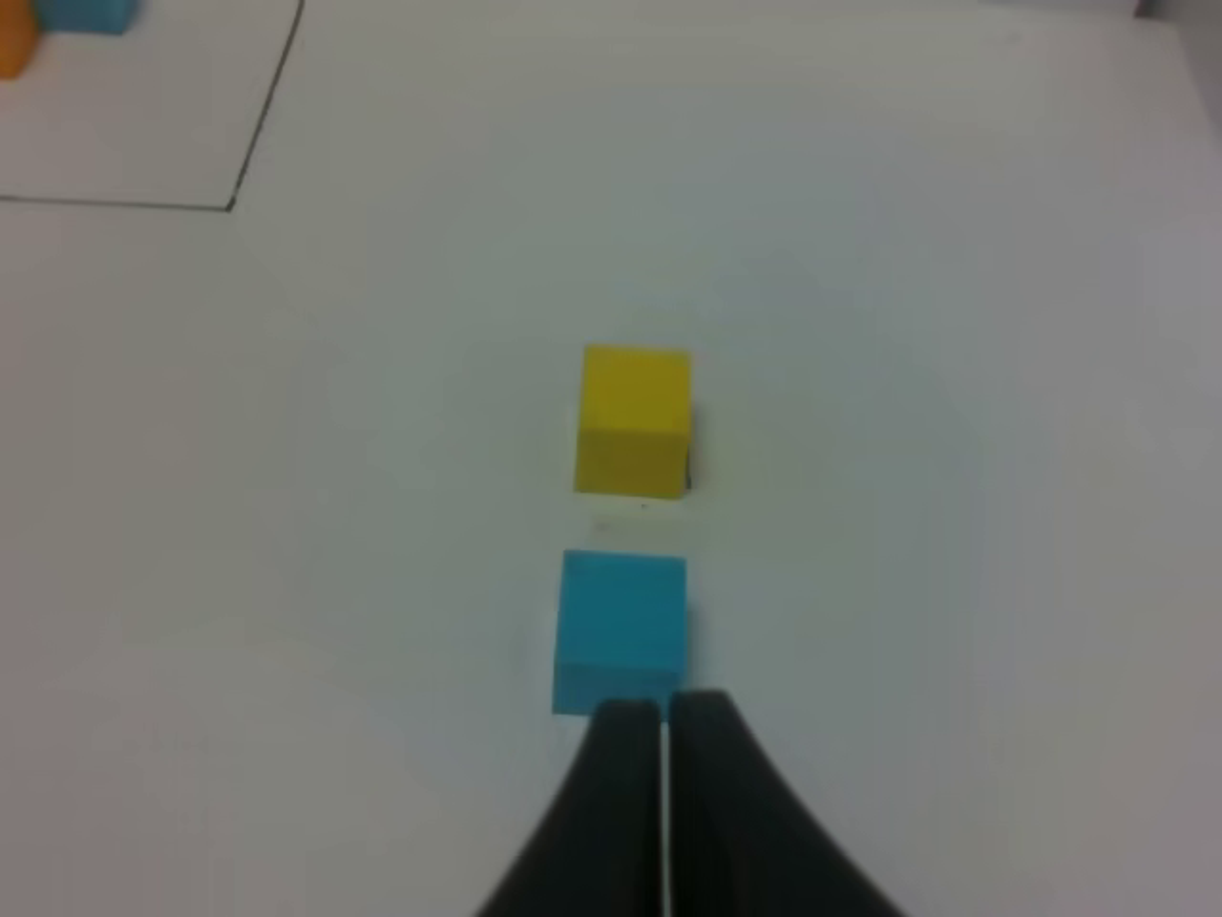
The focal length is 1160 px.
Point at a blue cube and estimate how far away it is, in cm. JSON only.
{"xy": [621, 633], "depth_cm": 35.5}
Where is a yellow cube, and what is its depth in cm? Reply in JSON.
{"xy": [631, 423], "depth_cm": 40.3}
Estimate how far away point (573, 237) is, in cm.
52.0
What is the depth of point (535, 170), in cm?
54.6
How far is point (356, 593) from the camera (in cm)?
40.1
